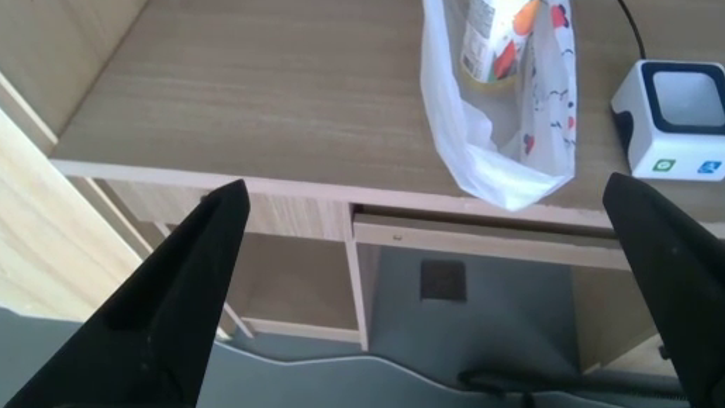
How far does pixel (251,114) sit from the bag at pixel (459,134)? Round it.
around 24 centimeters

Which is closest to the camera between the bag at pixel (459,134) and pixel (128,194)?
the bag at pixel (459,134)

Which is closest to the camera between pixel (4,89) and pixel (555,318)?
pixel (4,89)

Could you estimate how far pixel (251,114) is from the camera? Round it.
around 53 centimeters

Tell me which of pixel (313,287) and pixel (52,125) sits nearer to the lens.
pixel (52,125)

